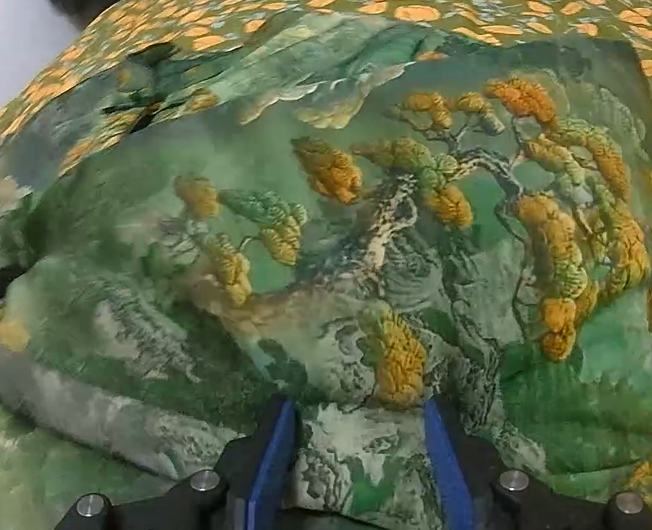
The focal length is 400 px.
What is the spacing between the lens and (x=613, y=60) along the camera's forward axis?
12.2cm

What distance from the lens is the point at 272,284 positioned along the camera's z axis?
0.407ft

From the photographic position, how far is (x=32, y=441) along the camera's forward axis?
0.106 m

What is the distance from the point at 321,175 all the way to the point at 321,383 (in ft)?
0.239

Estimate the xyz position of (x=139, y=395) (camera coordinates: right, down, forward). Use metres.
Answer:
(-0.059, 0.039, 0.109)

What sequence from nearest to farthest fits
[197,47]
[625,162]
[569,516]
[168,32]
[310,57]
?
[569,516] → [625,162] → [310,57] → [197,47] → [168,32]

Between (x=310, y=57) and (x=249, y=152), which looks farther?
(x=310, y=57)

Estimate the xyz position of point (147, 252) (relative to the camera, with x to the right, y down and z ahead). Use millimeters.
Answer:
(-68, -6, 140)

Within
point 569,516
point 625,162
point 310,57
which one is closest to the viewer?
point 569,516

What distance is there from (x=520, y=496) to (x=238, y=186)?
0.435 ft

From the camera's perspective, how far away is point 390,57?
0.649ft

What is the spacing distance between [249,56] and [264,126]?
0.406 feet

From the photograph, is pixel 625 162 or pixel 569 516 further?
pixel 625 162

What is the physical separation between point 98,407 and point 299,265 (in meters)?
0.082

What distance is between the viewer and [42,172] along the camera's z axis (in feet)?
0.788

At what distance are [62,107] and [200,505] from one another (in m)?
0.369

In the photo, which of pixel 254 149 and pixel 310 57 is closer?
pixel 254 149

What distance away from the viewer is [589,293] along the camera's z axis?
0.347 ft

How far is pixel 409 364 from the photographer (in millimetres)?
108

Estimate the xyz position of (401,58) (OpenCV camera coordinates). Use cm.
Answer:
(3.9, -11.5, 19.5)

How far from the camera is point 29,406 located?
11.2cm

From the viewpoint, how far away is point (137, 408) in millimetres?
107
